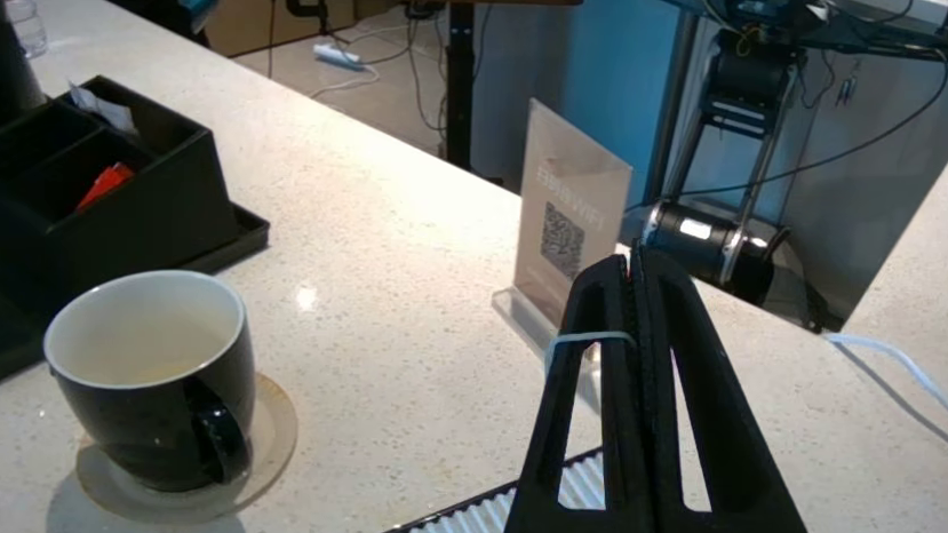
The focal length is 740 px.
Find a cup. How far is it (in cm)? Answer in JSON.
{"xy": [148, 343], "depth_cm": 39.9}
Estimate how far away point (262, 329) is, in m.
0.516
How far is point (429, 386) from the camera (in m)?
0.490
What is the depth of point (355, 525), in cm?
40.5
